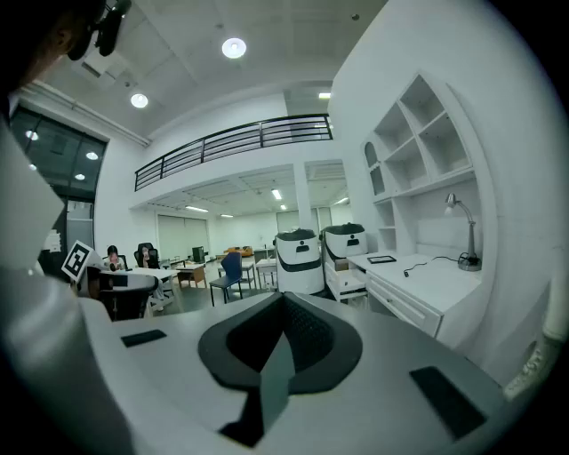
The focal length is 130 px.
**Question:** Distance of pixel x=390, y=209 from the lens? Tell me briefly.
**Answer:** 3.7ft.

**Question:** Distance of pixel x=310, y=275 from the lens? Tell me briefly.
**Answer:** 5.1ft.

**Question:** Distance of pixel x=198, y=238 from the lens? Tell me briefly.
**Answer:** 18.0ft.

**Question:** Distance of pixel x=282, y=171 from the lens? Tell me briefly.
**Answer:** 10.3ft.

**Question:** Distance of pixel x=263, y=269 from the lens? Tell me briefly.
**Answer:** 7.9ft.

**Question:** Distance of pixel x=356, y=128 from the lens? Tell me briefly.
**Answer:** 4.9ft.

**Question:** What depth would a depth sensor at the camera report for pixel x=271, y=157? Answer in a sentence.
**Answer:** It's roughly 7.9ft from the lens.

